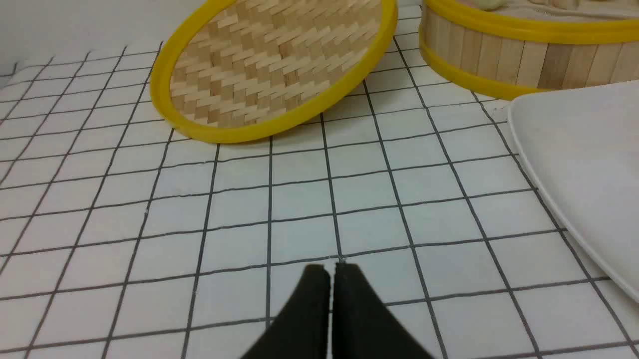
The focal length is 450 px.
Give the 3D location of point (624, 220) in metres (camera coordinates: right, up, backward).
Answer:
(0.194, -0.022, -0.290)

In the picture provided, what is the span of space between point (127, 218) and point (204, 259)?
0.083 meters

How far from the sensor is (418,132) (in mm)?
390

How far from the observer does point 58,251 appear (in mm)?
329

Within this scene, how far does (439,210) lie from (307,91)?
0.536ft

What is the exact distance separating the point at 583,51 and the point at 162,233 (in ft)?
1.164

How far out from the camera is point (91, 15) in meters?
0.567

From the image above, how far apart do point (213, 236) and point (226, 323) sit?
7.4cm

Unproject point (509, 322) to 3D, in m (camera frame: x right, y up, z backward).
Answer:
(0.105, -0.077, -0.253)

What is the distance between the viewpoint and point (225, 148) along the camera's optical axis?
0.403 m

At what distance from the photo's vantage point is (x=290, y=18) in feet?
1.507

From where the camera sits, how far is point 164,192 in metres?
0.365

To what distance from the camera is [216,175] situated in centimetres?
37.5

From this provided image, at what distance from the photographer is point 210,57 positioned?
0.478m

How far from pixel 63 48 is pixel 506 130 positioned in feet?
1.810

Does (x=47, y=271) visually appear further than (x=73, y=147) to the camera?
No

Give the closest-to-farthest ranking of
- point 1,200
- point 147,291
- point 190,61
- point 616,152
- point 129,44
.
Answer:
point 147,291, point 616,152, point 1,200, point 190,61, point 129,44

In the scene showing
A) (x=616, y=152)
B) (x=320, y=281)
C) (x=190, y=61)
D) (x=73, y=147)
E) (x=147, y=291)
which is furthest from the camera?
(x=190, y=61)

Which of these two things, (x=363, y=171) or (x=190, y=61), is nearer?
(x=363, y=171)

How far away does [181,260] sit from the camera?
0.311 metres

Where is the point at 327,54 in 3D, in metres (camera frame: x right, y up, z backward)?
(0.005, 0.127, -0.436)

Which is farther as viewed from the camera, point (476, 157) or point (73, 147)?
point (73, 147)

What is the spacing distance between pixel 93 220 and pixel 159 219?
0.173ft
